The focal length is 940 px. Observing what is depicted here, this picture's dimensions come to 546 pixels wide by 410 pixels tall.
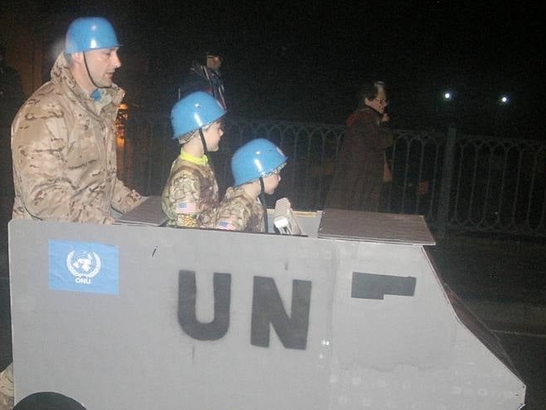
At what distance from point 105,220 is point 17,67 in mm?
30717

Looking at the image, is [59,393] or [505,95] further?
[505,95]

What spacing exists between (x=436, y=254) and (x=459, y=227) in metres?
1.30

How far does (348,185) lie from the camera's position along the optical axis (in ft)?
29.5

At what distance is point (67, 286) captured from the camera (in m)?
4.06

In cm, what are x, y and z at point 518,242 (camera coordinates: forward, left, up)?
(1176, -295, -46)

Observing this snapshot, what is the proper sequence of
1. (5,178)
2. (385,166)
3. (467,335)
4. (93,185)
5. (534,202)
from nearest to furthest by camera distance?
(467,335) → (93,185) → (385,166) → (5,178) → (534,202)

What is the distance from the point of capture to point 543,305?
341 inches

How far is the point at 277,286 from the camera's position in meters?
3.95

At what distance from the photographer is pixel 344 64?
3263cm

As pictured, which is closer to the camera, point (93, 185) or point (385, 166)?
point (93, 185)

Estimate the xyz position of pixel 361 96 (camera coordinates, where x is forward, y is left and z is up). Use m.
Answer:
(9.00, -0.81, 1.01)

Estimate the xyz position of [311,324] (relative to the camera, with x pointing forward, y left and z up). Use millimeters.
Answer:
(3963, -162, -500)

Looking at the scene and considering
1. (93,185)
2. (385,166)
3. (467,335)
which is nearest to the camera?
(467,335)

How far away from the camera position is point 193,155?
14.7 ft

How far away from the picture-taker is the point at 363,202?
9.08m

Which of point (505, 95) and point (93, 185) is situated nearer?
point (93, 185)

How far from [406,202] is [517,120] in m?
21.0

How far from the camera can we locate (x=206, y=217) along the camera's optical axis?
15.2ft

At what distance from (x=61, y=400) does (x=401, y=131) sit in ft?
27.0

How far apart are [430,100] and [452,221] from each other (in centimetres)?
1971

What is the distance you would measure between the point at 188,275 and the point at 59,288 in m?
0.60

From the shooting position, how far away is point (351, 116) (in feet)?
29.9
